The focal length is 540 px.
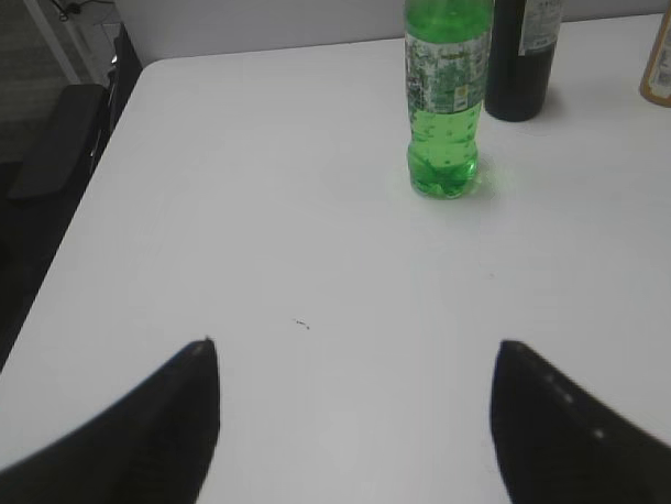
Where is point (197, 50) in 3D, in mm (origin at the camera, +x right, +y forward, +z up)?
(-169, 661, 248)

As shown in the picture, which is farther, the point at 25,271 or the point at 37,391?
the point at 25,271

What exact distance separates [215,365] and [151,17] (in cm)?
61.9

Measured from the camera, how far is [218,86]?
62.3 cm

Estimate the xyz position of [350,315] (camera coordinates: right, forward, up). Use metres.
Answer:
(0.011, 0.412, -0.048)

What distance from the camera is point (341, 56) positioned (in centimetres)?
64.4

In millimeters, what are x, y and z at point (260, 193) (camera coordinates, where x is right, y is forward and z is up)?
(-71, 505, 55)

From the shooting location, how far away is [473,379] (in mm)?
370

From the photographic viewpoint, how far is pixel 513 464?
0.106 metres

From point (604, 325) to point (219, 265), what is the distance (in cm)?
29.8

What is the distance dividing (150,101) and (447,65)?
38.2cm

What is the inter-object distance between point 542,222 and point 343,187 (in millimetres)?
176

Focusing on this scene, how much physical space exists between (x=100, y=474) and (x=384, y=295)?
0.355 metres

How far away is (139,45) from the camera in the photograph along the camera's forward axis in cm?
65.5

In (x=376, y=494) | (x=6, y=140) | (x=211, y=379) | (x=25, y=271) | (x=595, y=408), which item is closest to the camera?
(x=595, y=408)

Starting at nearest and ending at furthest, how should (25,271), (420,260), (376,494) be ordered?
(376,494) < (420,260) < (25,271)

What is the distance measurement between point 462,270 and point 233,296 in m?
0.183

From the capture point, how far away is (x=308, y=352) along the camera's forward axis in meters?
0.394

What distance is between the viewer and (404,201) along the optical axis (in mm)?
482

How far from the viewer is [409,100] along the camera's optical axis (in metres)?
0.413

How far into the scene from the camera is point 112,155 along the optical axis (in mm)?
556
